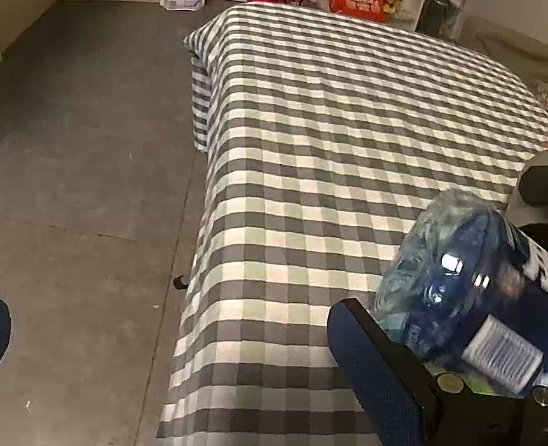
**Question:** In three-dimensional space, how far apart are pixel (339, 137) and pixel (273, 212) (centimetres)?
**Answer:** About 8.4cm.

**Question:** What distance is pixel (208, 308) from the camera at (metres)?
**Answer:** 0.169m, roughly.

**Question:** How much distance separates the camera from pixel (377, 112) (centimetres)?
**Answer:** Depth: 28.1cm.

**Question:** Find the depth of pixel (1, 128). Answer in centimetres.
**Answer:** I'd estimate 85.0cm.

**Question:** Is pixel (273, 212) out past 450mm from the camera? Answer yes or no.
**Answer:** No.

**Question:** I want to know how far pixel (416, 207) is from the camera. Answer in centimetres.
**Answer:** Around 22.7cm.

